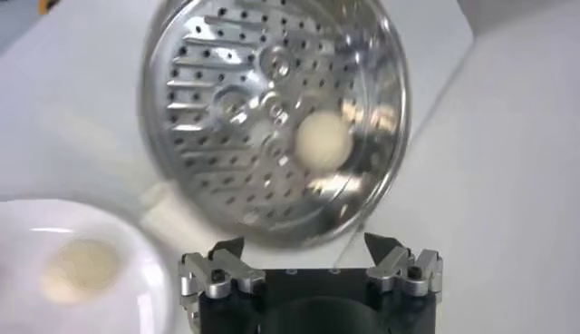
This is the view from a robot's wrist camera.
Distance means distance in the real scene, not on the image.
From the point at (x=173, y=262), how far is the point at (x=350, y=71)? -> ~38.2 cm
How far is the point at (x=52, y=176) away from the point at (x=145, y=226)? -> About 13.2 cm, straight-line.
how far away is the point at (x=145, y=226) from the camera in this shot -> Roughly 43.6 cm from the viewpoint.
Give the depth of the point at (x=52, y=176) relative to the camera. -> That's 38.2 cm.
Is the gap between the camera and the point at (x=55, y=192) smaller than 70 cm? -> Yep.
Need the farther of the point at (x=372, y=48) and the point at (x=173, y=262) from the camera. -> The point at (x=173, y=262) lies farther out.
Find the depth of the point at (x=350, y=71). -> Maybe 40.2 cm.
